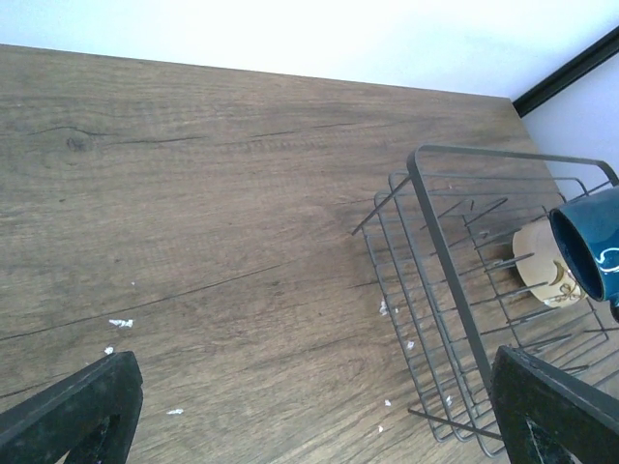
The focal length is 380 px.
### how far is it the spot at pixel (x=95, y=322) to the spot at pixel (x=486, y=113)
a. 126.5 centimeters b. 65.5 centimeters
b

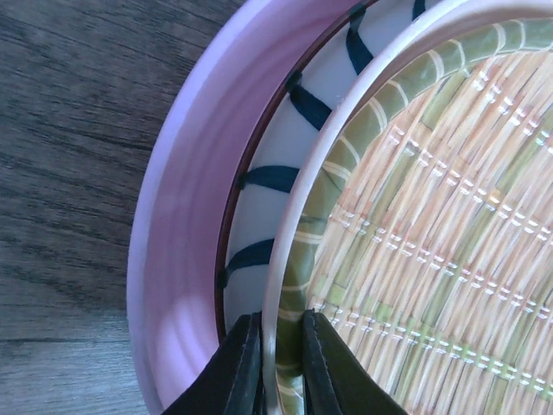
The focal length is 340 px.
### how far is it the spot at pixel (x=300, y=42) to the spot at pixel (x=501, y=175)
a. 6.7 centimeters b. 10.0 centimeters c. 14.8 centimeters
b

